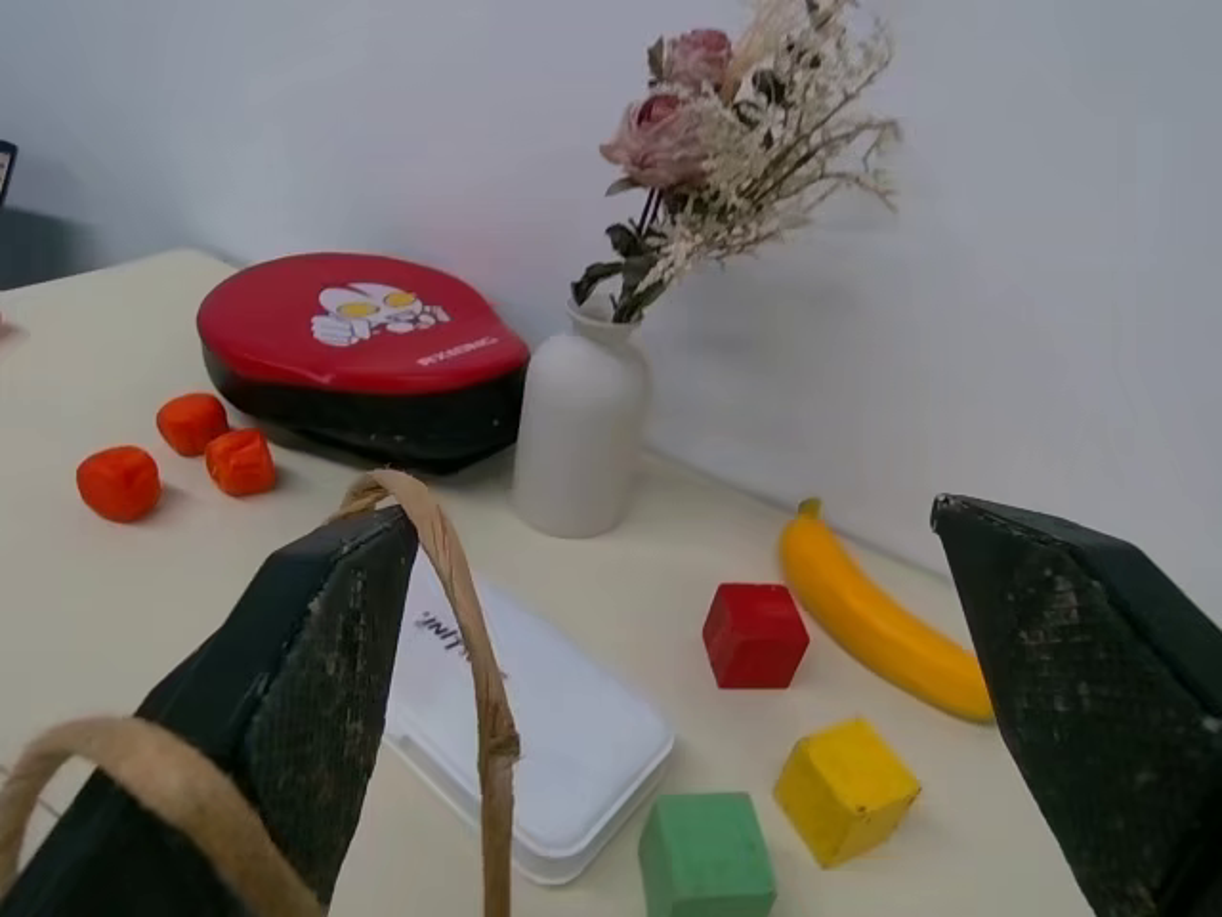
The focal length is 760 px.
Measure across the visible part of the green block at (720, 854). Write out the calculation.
Real size ≈ 5.3 cm
Edges: (640, 854), (768, 854)
Apparent size = 768 - 640 = 128 px
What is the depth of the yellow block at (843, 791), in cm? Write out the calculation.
Real size ≈ 5.9 cm
Edges: (803, 740), (883, 840)
Apparent size = sqrt((883 - 803)^2 + (840 - 740)^2) = 128 px
Distance from the camera = focal length * real size / apparent size = 760 * 5.9 / 128 = 35.0 cm
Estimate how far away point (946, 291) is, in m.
0.46
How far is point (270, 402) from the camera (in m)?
0.49
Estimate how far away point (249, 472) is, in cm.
46.0
